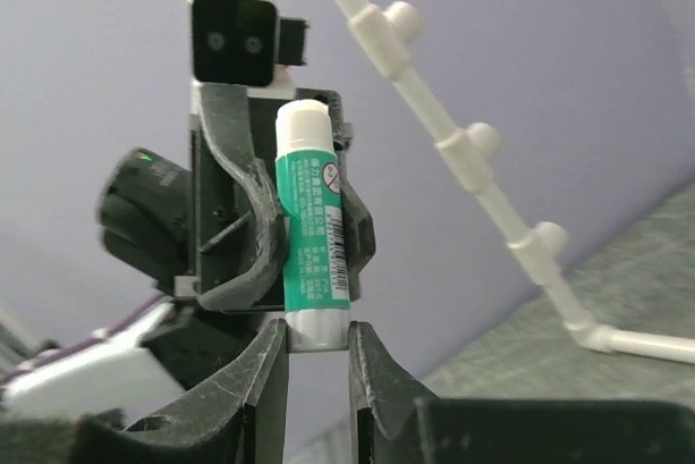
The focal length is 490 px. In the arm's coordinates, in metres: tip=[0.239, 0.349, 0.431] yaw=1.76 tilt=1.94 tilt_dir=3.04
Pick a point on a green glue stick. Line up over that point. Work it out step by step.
Green glue stick: pixel (313, 220)
Where the gripper would land: (323, 331)
Gap right in the image ≈ 0.017 m (measured in the arm's xy plane; from this camera angle, the point appears left of the landing spot)
Gap up in the image ≈ 0.006 m
Image right, in the arm's axes = (cos(yaw), sin(yaw)) = (cos(1.76), sin(1.76)) = (-0.188, 0.982)
Image up, in the arm's axes = (-sin(yaw), cos(yaw)) = (-0.982, -0.188)
Move = gap right * image right + gap up * image up = 0.017 * (-0.188, 0.982) + 0.006 * (-0.982, -0.188) = (-0.009, 0.016) m
New position = tip + move = (0.239, 0.349) + (-0.009, 0.016) = (0.230, 0.365) m
Distance to move = sqrt((-0.009)^2 + 0.016^2) = 0.018 m
Lined up already (within 0.02 m)? 0.018 < 0.02, so yes
